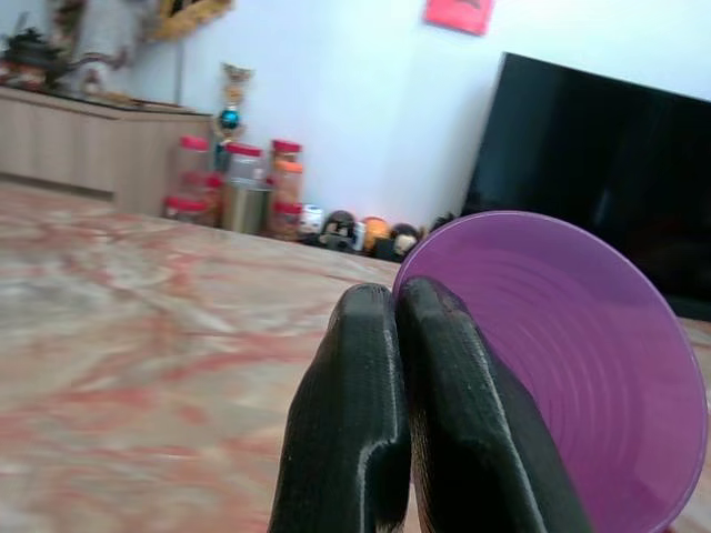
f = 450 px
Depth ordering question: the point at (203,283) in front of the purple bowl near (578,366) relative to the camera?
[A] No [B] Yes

[A] No

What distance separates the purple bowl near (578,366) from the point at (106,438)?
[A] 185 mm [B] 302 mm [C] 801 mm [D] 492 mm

[B] 302 mm

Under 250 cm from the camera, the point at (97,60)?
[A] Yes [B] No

[A] Yes

